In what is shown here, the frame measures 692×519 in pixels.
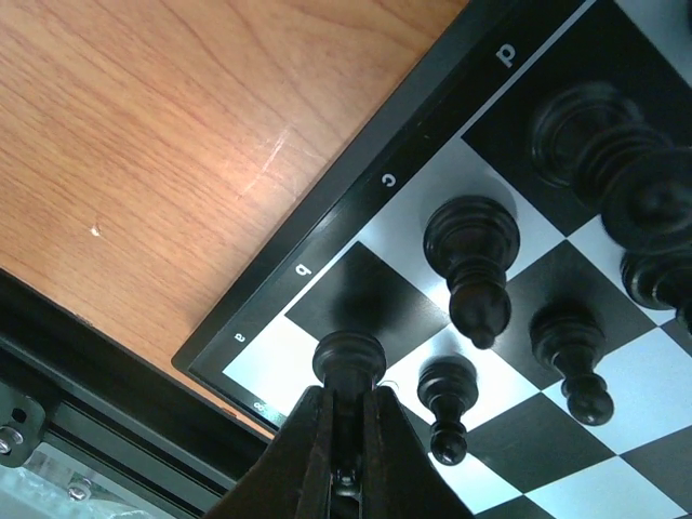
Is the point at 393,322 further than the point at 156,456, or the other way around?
the point at 156,456

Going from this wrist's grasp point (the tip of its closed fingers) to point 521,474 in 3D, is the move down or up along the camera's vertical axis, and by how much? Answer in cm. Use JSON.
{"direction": "down", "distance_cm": 3.1}

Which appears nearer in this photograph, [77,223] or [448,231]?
[448,231]

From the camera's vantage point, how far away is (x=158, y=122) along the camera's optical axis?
0.11 m

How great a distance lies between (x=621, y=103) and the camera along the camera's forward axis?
70 mm

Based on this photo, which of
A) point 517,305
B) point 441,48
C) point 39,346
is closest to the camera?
point 441,48

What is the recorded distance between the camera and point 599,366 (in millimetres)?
102

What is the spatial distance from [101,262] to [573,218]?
0.451ft

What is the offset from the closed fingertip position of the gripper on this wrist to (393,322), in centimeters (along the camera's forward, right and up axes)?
(1.2, 1.1, 1.8)

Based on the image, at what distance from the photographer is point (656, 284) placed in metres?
0.08

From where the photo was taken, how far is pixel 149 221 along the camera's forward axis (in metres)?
0.13

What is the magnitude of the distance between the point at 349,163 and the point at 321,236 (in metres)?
0.02

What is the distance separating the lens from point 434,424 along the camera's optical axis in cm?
10.3

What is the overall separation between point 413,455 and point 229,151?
8.5 centimetres

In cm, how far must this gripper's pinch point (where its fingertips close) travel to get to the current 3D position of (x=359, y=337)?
1.6

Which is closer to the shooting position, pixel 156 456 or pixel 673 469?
pixel 673 469

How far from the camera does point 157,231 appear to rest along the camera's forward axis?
0.420 ft

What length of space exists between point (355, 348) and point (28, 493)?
247 mm

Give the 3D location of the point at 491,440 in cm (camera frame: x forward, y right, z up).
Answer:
(12.2, 4.2, -5.3)

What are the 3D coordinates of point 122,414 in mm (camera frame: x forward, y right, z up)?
(183, -98, -68)

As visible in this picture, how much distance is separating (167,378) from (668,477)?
0.19m

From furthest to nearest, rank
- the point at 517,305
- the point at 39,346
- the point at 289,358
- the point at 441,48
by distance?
the point at 39,346, the point at 289,358, the point at 517,305, the point at 441,48

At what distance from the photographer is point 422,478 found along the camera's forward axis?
5.7 cm

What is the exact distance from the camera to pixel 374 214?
0.09 m

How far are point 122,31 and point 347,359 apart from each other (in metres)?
0.10

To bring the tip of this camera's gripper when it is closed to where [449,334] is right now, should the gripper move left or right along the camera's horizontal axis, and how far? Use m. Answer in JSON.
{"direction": "right", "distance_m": 0.025}

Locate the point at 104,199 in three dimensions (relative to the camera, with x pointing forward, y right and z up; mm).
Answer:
(126, -72, 18)
